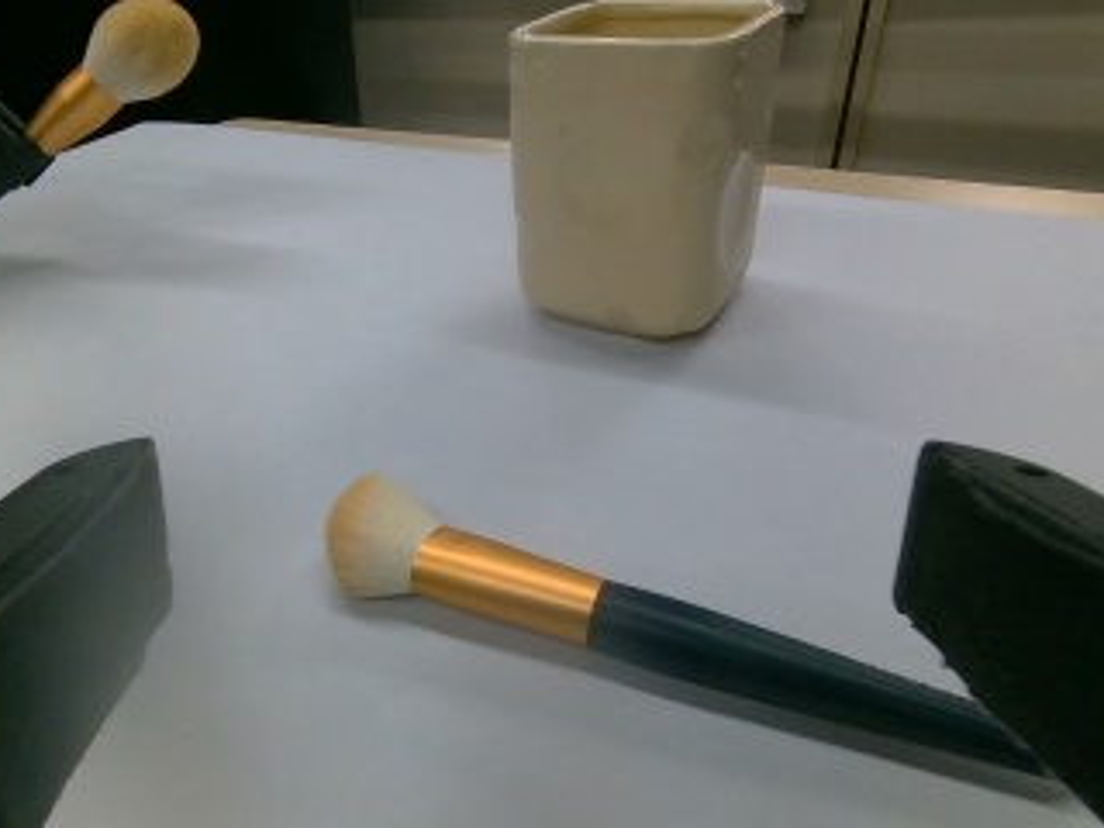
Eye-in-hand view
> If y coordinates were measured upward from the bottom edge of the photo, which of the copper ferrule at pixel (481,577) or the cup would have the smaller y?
the copper ferrule
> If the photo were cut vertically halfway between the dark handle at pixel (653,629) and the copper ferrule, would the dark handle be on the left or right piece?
right
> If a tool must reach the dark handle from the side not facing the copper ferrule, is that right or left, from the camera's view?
right
